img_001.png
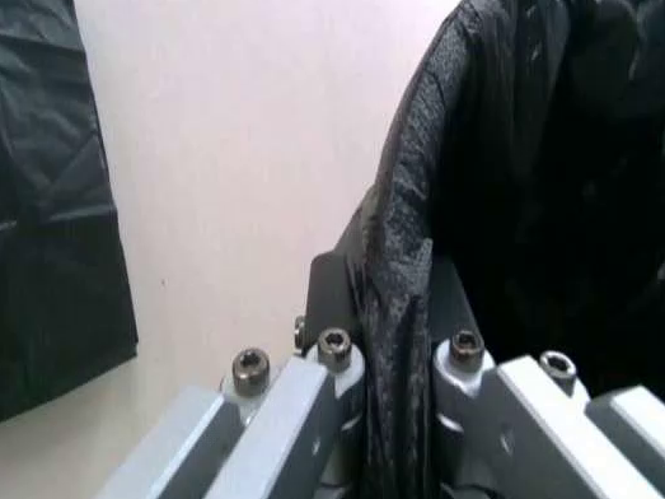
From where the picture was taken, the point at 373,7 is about 87 cm away.
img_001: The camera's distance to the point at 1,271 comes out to 34 cm.
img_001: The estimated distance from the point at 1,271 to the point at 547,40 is 41 cm.
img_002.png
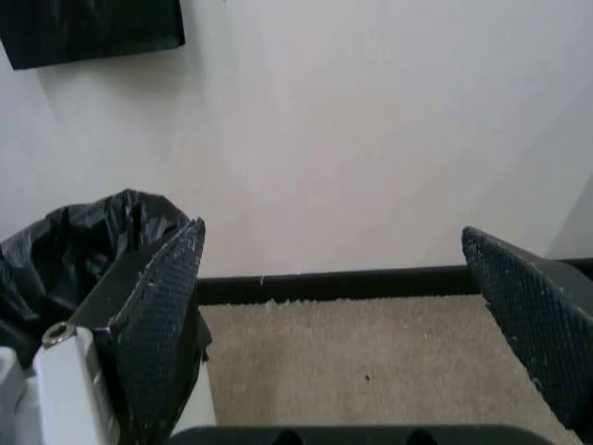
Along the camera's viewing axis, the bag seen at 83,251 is 39 cm out.
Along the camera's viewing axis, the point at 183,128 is 54 cm out.
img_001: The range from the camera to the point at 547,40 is 12 cm.
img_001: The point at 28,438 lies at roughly 38 cm from the camera.
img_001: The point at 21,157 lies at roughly 35 cm from the camera.
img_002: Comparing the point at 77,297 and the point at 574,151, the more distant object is the point at 574,151.
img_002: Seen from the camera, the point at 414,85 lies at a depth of 48 cm.
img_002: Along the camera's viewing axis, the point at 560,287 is 7 cm out.
